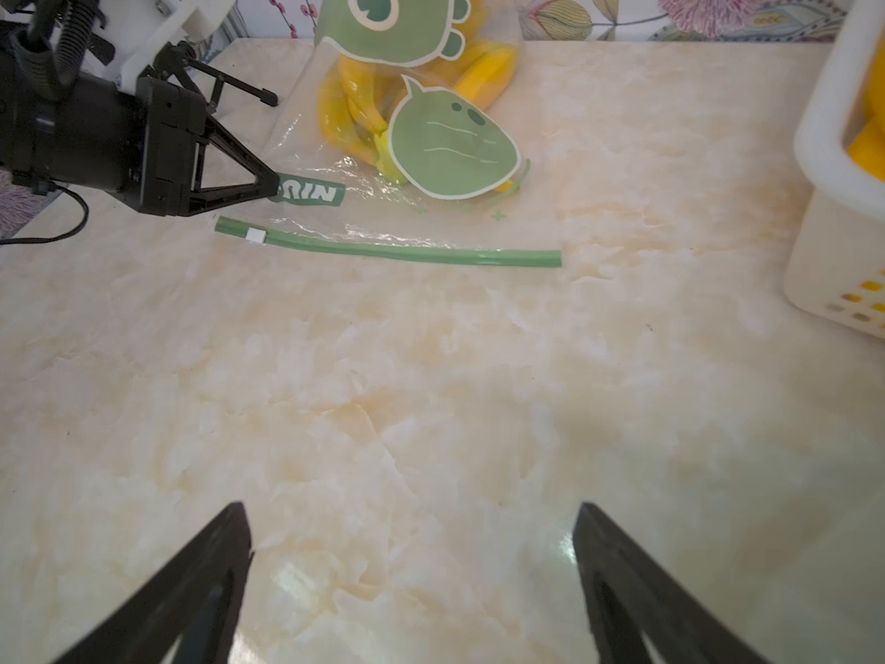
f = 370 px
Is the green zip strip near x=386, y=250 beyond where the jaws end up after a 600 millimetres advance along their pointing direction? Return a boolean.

False

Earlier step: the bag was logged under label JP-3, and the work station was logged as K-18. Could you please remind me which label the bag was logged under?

Label JP-3.

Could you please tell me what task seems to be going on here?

A robot arm seems to be handling a clear zip bag with yellow items inside.

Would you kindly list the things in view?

In view are a clear bag with green printed designs and yellow items inside, a white basket holding something yellow, a black robot gripper, two dark gripper fingers at the bottom edge, a marbled surface and a patterned backdrop.

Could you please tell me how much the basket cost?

I'm sorry, but the basket's price can't be told from the photo.

